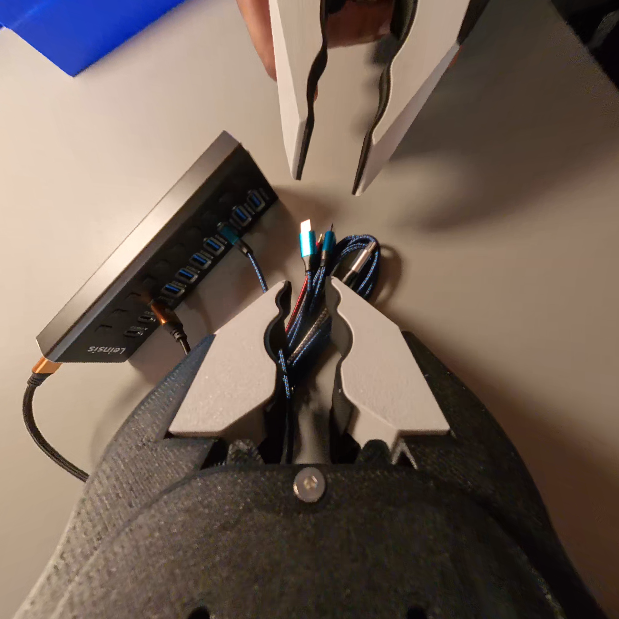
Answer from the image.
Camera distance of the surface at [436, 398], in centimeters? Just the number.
7.1

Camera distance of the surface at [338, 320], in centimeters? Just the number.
10.6

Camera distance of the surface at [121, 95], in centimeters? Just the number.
26.7

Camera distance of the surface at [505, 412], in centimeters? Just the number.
12.5

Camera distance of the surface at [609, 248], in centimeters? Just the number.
12.6

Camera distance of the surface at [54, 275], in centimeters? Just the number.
24.0

